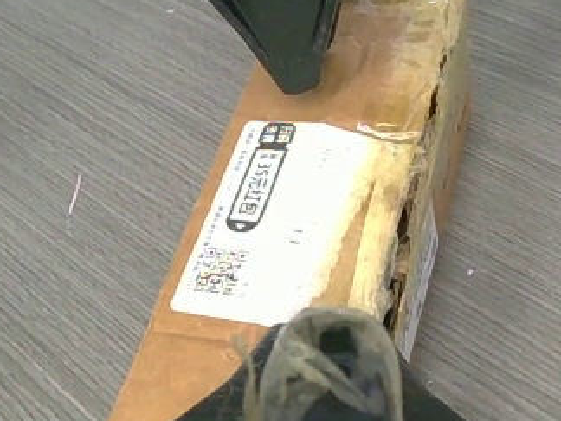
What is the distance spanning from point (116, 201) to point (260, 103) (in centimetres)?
12.4

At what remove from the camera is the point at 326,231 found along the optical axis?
0.708 feet

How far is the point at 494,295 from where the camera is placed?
26.6cm

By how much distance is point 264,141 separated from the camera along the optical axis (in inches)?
9.48

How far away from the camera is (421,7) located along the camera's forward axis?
25.2 cm

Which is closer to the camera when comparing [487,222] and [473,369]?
[473,369]

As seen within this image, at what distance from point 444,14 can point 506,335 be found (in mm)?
123

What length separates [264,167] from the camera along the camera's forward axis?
235 mm

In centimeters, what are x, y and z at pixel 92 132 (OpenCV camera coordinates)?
(-9.9, -4.1, 37.4)

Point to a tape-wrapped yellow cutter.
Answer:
(310, 376)

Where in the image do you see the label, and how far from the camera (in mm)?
(276,220), 223 mm

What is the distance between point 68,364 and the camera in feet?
0.995

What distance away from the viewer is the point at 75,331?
0.311 meters

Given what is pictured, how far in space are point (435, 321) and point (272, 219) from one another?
0.088 m

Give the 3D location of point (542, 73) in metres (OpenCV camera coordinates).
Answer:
(0.124, -0.065, 0.316)

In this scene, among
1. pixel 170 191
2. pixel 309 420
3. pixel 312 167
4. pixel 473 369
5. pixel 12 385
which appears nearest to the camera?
pixel 309 420

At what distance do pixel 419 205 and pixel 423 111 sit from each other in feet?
0.104

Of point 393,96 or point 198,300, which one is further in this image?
point 393,96

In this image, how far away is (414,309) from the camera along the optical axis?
24.6 centimetres
